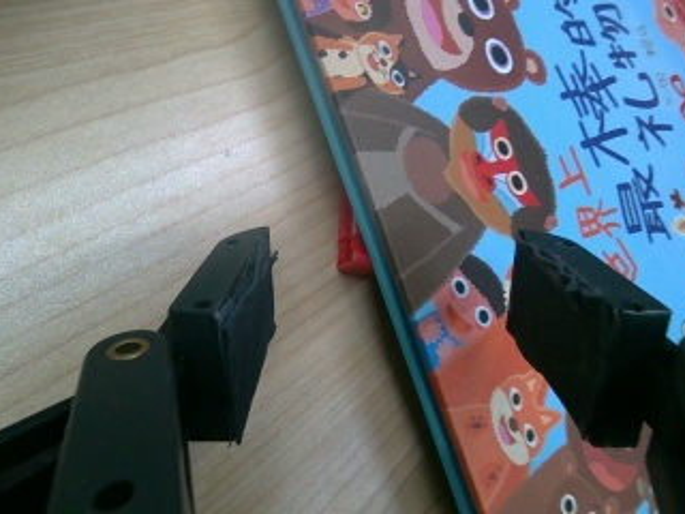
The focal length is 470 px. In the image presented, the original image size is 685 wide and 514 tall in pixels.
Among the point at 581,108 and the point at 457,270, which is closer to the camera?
the point at 457,270

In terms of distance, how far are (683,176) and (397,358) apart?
14.6cm

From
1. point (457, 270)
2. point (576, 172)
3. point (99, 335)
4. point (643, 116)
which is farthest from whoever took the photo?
point (643, 116)

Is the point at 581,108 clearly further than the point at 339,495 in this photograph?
Yes

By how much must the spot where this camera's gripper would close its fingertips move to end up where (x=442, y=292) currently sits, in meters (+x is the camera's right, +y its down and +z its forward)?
(0.014, 0.007, 0.006)

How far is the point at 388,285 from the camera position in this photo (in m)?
0.115

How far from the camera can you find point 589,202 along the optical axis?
151mm

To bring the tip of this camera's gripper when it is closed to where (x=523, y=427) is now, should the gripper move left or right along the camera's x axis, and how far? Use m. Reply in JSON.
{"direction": "right", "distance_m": 0.031}

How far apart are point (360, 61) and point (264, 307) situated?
73mm

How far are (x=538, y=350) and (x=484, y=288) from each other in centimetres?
2.7

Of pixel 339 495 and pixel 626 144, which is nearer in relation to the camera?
pixel 339 495

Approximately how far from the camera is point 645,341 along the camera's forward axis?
6.6 centimetres

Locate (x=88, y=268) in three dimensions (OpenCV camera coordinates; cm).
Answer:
(-5.3, 0.2, 9.8)

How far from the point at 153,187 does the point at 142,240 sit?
0.013 meters

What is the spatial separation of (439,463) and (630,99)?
153mm

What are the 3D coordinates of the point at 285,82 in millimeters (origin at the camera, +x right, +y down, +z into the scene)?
(-16, -49, 131)

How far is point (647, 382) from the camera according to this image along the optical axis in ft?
0.223

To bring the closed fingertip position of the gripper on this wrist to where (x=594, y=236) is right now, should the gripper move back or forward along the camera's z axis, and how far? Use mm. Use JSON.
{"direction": "forward", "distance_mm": 33}

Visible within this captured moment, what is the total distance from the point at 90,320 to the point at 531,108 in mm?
140

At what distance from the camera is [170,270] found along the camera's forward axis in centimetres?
10.5

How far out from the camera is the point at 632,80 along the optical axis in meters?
0.181

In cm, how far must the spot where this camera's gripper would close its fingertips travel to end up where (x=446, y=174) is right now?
2.7

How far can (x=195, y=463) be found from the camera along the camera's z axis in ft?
0.323

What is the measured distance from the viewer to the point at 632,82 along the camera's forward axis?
0.593 feet

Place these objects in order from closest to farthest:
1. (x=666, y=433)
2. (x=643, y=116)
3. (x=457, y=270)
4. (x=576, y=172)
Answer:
(x=666, y=433) → (x=457, y=270) → (x=576, y=172) → (x=643, y=116)

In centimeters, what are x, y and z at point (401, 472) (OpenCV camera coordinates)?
(1.5, 5.6, 12.0)

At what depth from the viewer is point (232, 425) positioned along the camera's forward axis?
7.0cm
